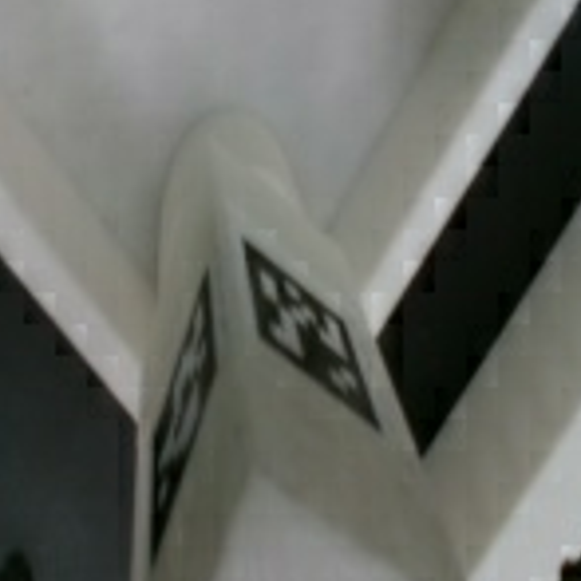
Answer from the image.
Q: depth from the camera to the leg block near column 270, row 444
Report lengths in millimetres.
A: 66 millimetres
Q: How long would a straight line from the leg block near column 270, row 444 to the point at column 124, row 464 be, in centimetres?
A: 11.0 centimetres
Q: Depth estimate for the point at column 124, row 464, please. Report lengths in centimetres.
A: 16.6 centimetres
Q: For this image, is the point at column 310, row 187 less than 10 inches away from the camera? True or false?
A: true
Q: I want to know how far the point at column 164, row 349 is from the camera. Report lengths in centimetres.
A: 11.1 centimetres
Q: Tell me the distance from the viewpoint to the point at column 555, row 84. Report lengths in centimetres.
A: 16.2 centimetres
